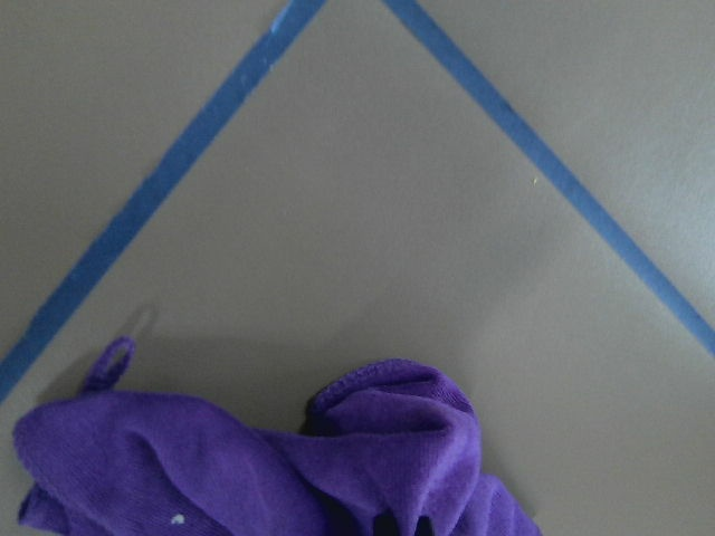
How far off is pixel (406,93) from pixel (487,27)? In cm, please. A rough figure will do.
Approximately 5cm.

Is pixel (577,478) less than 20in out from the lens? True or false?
True.

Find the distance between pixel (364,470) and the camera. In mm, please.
Approximately 173mm.

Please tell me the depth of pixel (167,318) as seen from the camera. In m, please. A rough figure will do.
Approximately 0.20m.

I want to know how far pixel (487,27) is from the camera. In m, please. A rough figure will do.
Approximately 0.22m.

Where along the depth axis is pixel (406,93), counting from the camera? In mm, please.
Approximately 213mm.

